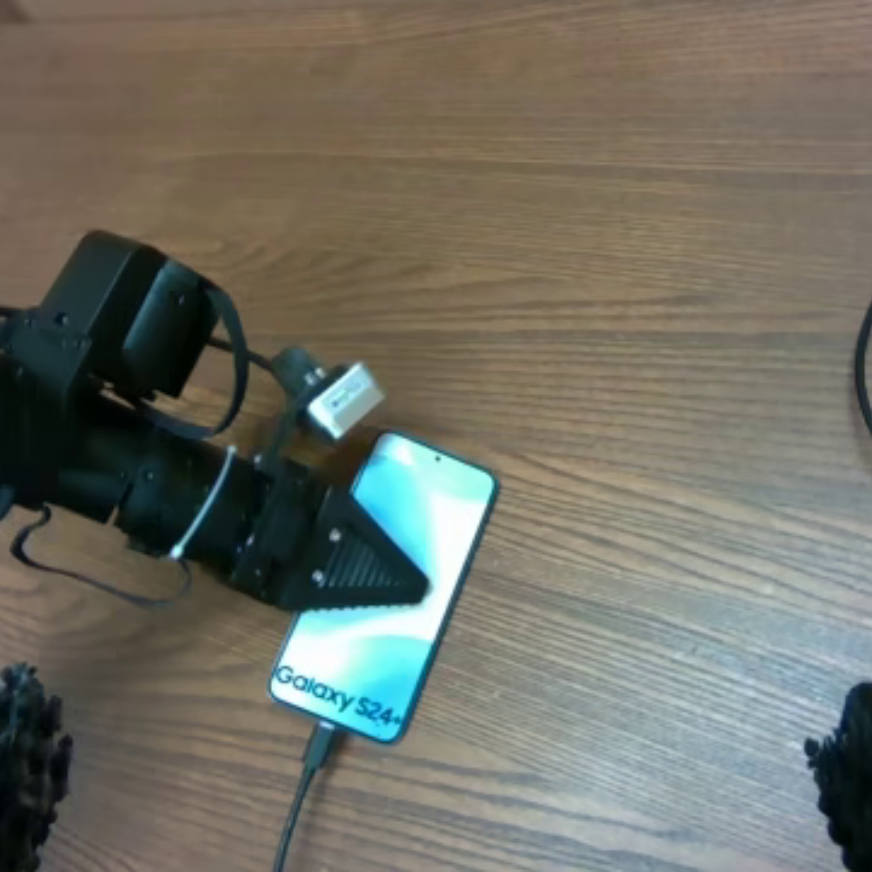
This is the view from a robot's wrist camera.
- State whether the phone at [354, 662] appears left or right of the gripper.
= left
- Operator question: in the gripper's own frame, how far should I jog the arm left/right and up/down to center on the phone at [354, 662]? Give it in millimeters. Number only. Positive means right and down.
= (-59, 223)
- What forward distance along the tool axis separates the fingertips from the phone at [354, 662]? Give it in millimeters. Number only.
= 268
